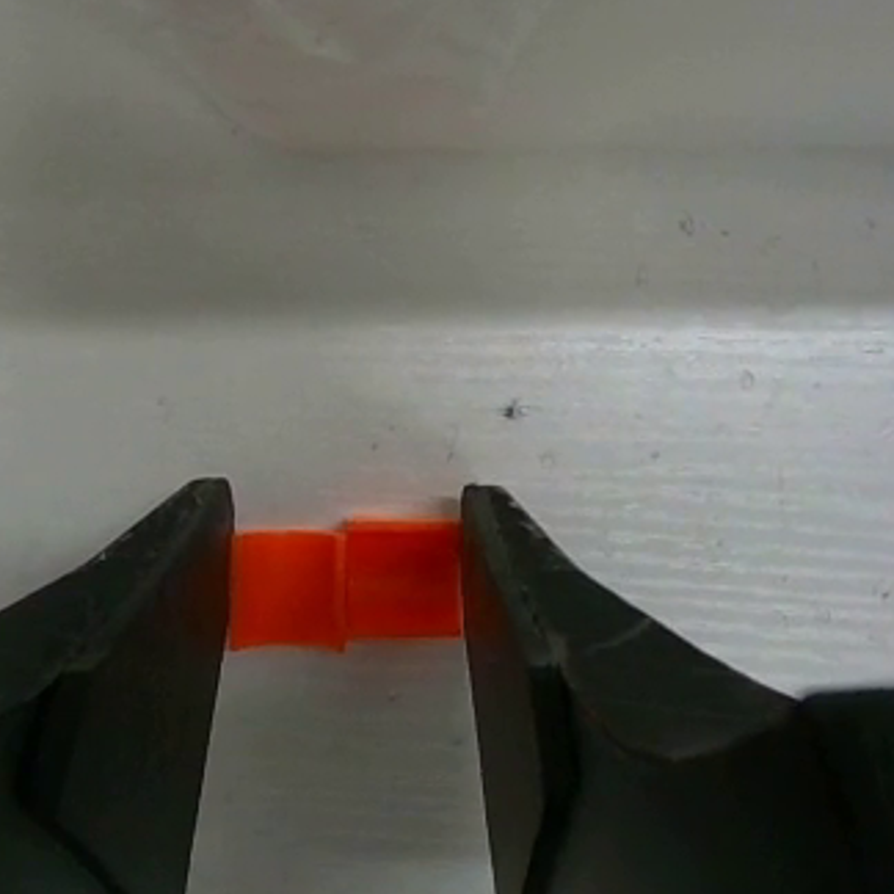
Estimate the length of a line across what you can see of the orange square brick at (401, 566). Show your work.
True size ≈ 1.6 cm
Edges: (401, 522), (401, 636)
Apparent size = 636 - 522 = 114 px
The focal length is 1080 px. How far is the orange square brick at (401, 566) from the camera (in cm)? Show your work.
Distance = focal length * true size / apparent size = 1080 * 1.6 / 114 = 15.2 cm
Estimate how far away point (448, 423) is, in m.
0.15
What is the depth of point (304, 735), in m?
0.15
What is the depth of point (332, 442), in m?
0.15
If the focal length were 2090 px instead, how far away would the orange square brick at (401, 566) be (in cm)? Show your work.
Distance = focal length * true size / apparent size = 2090 * 1.6 / 114 = 29.3 cm
